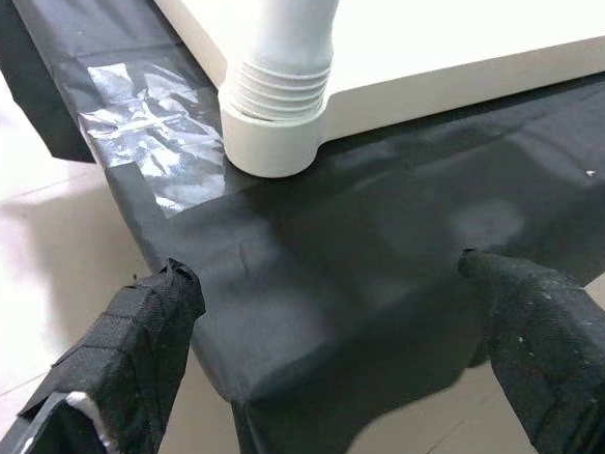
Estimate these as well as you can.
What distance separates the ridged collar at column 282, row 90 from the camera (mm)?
roughly 207 mm
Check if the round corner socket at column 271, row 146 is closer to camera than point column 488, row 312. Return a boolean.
false
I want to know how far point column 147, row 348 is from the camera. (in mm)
roughly 74 mm
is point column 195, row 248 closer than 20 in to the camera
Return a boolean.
true
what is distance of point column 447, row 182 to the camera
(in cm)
roughly 26.8 cm
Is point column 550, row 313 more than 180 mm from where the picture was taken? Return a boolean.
false
